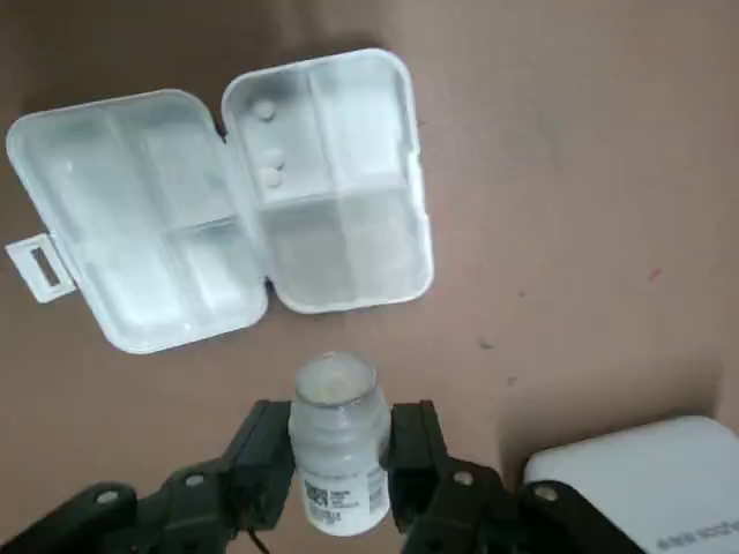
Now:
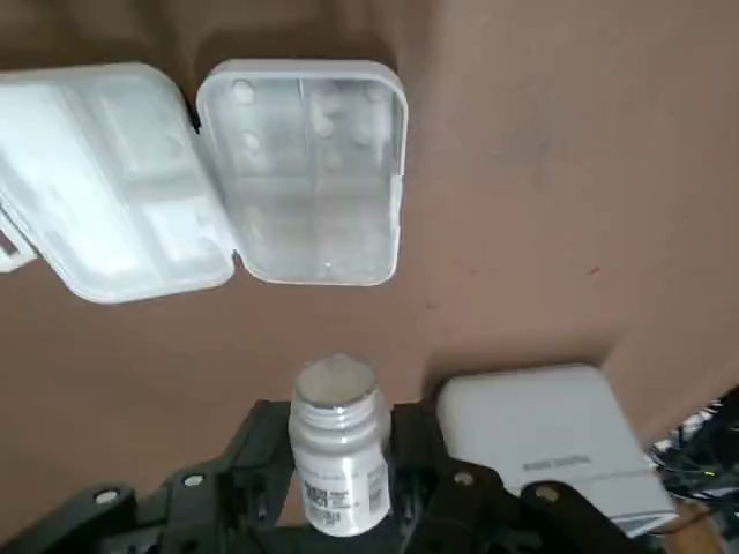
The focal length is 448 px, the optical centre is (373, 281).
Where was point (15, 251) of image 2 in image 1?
[57, 283]
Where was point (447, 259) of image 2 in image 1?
[489, 279]
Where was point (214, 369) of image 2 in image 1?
hidden
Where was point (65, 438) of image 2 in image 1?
out of view
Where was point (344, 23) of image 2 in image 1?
[343, 37]
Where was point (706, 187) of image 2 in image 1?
out of view
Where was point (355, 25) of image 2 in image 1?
[352, 38]
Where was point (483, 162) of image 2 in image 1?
[497, 155]
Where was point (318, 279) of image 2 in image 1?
[355, 305]
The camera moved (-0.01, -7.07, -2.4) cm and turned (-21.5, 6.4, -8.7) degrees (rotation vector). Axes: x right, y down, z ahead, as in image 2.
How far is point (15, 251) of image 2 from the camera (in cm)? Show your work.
In image 1: (57, 283)
Lens distortion: small
Without the rotation = (57, 283) rotated by (21.5, -6.4, 8.7) degrees = (-45, 34)
Parallax in y = 34 - 251 = -217 px
Pixels from centre = 34 - 281 = -247 px
Depth = (focal length * move down - pixels from centre * move ahead) / parallax = (448 * (-7.07) - (-247) * (-2.4)) / (-217) = (-3167.36 - 592.8) / (-217) = -3760.16 / (-217) = 17.3 cm
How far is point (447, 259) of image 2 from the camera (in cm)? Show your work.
In image 1: (489, 279)
Lens distortion: small
Without the rotation = (489, 279) rotated by (21.5, -6.4, 8.7) degrees = (455, 120)
Parallax in y = 120 - 259 = -139 px
Pixels from centre = 120 - 281 = -161 px
Depth = (focal length * move down - pixels from centre * move ahead) / parallax = (448 * (-7.07) - (-161) * (-2.4)) / (-139) = (-3167.36 - 386.4) / (-139) = -3553.76 / (-139) = 25.6 cm
